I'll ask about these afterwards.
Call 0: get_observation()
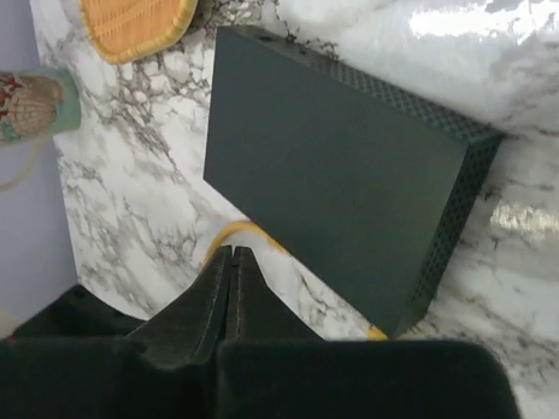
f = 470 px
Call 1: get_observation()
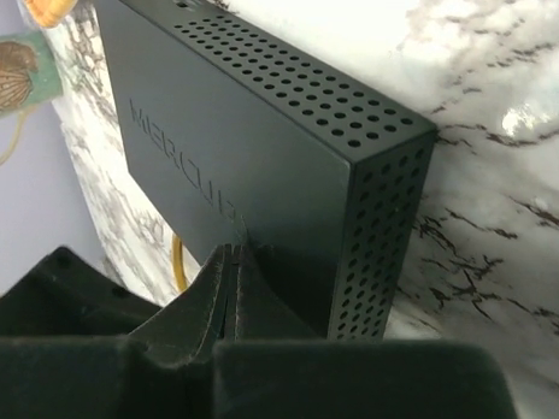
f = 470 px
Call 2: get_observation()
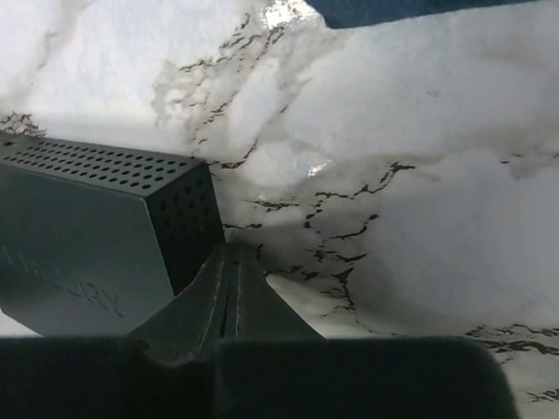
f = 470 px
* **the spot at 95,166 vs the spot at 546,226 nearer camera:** The spot at 546,226
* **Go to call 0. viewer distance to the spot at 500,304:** 200 millimeters
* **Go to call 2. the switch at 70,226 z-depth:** 157 millimeters
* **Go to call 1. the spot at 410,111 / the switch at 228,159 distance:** 54 millimeters
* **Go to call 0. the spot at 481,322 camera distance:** 209 millimeters
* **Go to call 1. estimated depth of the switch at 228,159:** 136 millimeters
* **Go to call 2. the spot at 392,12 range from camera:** 77 millimeters
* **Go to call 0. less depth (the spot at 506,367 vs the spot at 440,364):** The spot at 440,364
